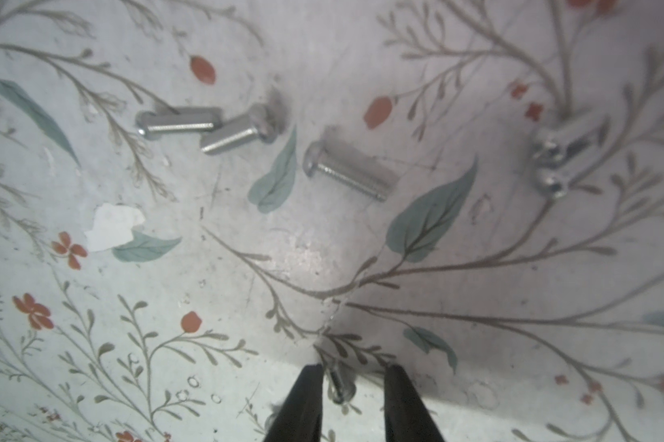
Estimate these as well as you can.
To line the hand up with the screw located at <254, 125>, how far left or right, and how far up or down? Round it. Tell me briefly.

About 3cm left and 8cm up.

